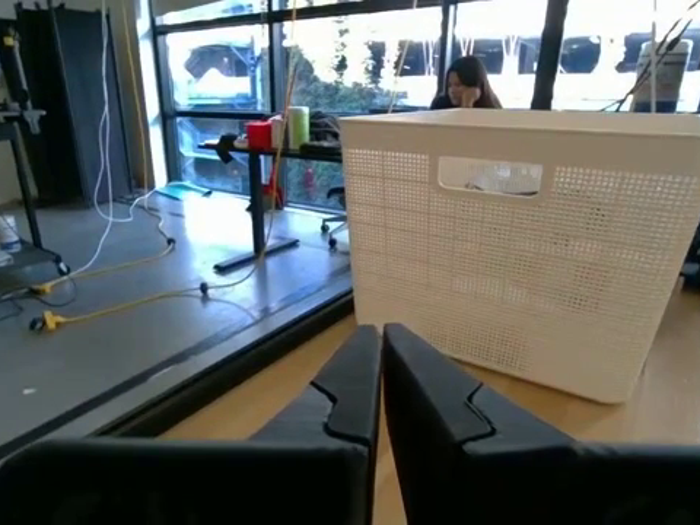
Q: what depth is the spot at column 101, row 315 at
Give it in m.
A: 2.335 metres
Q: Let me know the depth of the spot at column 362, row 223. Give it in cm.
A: 47.6 centimetres
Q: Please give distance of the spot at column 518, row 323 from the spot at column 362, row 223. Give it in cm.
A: 17.3 centimetres
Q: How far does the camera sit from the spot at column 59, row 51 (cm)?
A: 355.4 centimetres
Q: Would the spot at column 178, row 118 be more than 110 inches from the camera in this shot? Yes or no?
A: Yes
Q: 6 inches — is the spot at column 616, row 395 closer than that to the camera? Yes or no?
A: No
